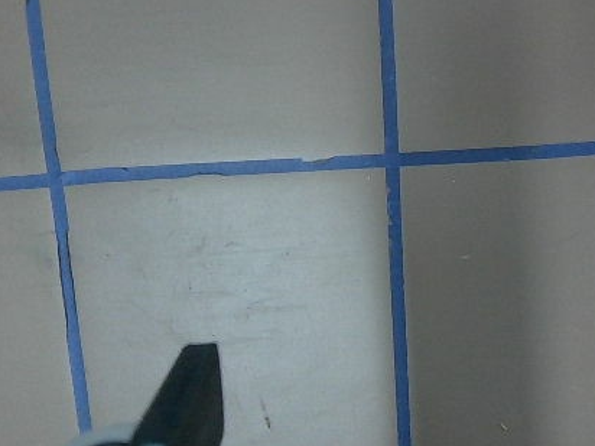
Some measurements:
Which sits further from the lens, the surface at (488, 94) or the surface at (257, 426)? surface at (257, 426)
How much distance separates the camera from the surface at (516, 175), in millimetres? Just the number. 472
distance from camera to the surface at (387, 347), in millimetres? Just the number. 509
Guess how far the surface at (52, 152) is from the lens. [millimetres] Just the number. 506
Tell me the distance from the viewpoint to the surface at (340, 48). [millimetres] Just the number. 468
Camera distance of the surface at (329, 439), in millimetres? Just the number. 530
